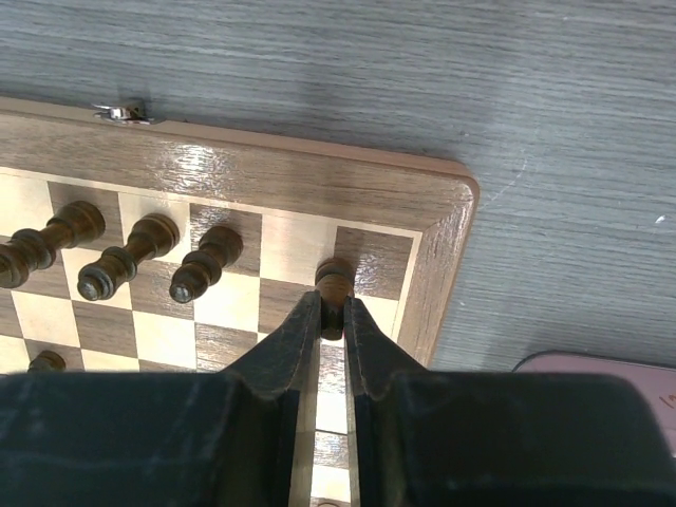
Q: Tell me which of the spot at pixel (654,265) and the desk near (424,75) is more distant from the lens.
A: The spot at pixel (654,265) is further away.
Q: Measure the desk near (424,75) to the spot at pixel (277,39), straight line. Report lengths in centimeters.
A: I get 5.9 centimetres.
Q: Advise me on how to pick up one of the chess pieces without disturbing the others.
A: Grip the piece gently around its narrow body and lift it straight up before moving it sideways.
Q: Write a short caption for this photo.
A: Gripper reaching for a chess piece
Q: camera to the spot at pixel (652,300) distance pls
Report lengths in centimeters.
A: Maybe 19.4 centimetres.
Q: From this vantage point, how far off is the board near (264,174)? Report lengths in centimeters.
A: I'd say 15.9 centimetres.
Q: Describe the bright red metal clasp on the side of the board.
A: The clasp on the side of the board is silver-coloured, not red.
